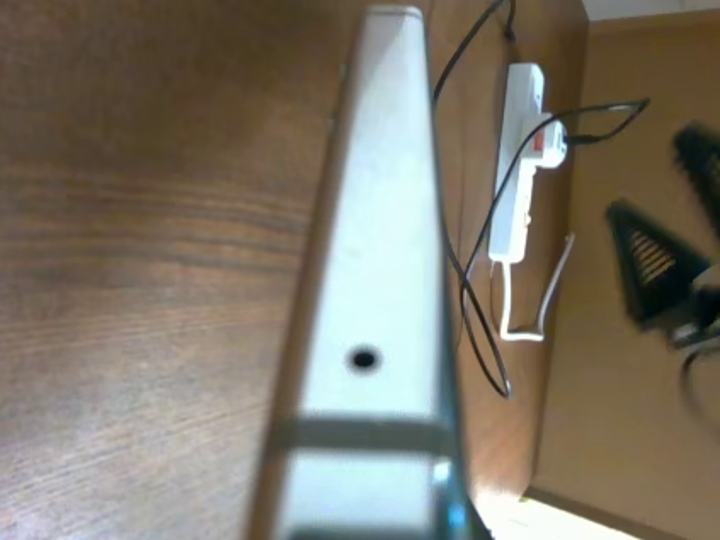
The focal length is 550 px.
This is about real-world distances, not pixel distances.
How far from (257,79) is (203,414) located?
0.511ft

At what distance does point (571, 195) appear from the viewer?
3.048 ft

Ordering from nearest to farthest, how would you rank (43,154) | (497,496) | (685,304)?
(43,154) → (685,304) → (497,496)

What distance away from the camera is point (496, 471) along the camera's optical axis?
699 mm

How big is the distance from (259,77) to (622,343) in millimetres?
809

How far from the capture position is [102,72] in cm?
19.6

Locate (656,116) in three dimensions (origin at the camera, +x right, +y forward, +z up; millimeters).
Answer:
(492, 880, 254)

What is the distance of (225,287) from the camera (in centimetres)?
25.7

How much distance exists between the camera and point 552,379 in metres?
0.925

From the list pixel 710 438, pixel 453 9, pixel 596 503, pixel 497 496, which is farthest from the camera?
pixel 596 503

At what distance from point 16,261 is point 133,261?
0.042 meters

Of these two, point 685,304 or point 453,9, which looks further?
point 453,9

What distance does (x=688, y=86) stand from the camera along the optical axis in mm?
855

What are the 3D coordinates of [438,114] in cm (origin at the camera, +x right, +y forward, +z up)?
(6.2, 43.2, 12.2)

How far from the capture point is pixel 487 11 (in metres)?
0.497

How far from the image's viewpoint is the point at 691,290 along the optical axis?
0.348 meters

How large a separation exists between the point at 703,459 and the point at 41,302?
94.1 centimetres

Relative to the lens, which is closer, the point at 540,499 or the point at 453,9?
the point at 453,9

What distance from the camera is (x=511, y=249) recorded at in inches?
22.23

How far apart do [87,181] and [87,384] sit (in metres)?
0.072

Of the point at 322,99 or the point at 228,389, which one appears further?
the point at 322,99

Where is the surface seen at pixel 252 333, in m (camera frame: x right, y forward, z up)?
(-0.052, 0.276, -0.031)

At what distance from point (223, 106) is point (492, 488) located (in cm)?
62.3
